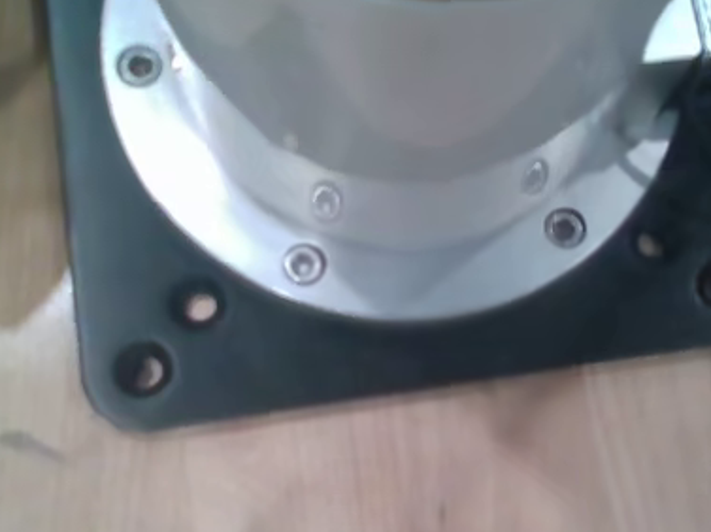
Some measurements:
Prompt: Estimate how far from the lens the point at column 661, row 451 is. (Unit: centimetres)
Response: 23.6 centimetres

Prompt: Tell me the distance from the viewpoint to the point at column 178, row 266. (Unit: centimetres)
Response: 24.0 centimetres

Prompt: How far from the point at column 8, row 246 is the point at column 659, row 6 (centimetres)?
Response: 14.5 centimetres

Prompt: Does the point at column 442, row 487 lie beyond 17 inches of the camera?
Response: no

